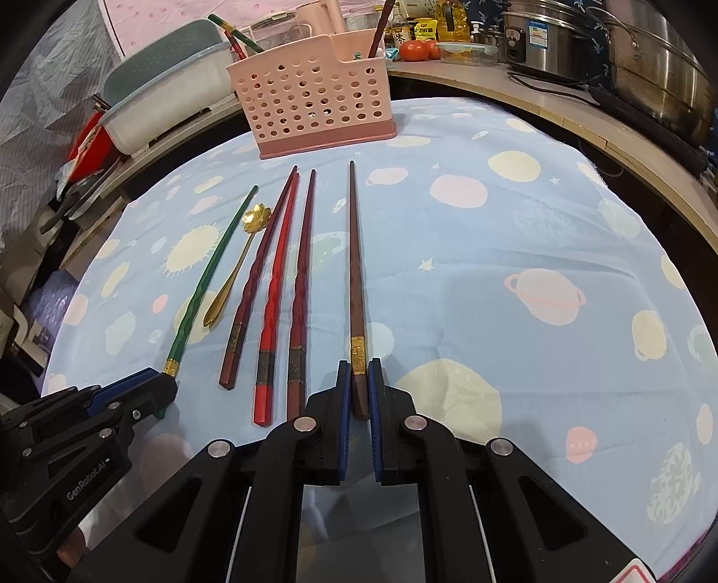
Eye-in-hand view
How much distance separates the camera from point (170, 235), in cm? Answer in JSON. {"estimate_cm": 25.4}
How much distance separates the camera from point (155, 253), in cm? Answer in JSON. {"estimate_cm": 23.9}
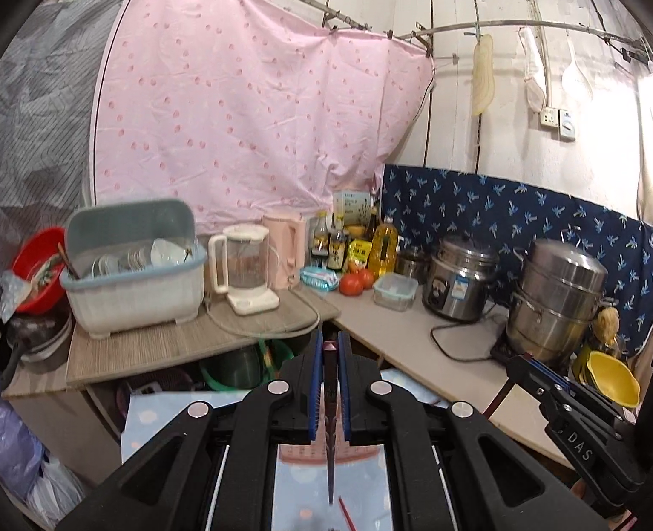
How much distance separates the camera from point (494, 169), in cm? Answer in JSON. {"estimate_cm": 92.4}
How much distance separates the camera from point (513, 187), in cm? Answer in JSON. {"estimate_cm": 78.6}
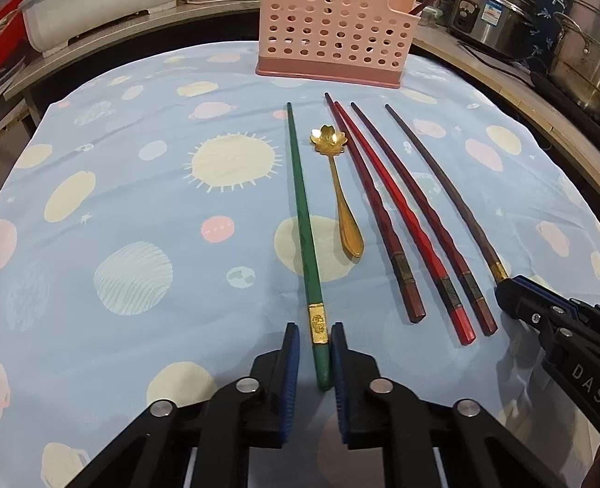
How much distance separates the camera from point (224, 180), in cm? Answer in JSON. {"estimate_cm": 18.1}
How much distance separates the camera from point (413, 326), in cm? Answer in JSON. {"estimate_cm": 13.2}
